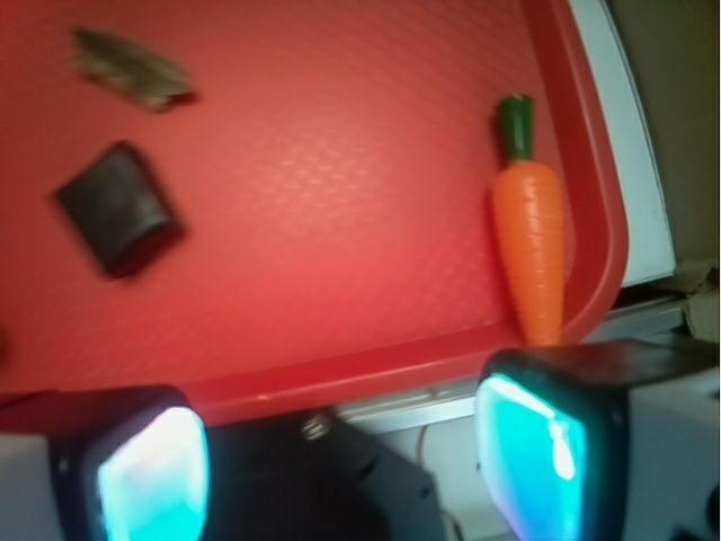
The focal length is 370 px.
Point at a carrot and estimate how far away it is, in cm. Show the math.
Pixel: (526, 191)
Edge pixels: (494, 221), (563, 218)
Size in pixels = √((563 - 494)² + (221 - 218)²) = 69 px
Actual size ≈ 3.1 cm
Distance from the camera = focal length · actual size / size in pixels = 370 · 3.1 / 69 = 16.6 cm
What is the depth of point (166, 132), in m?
0.186
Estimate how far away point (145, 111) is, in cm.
18.6
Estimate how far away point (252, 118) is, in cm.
18.8
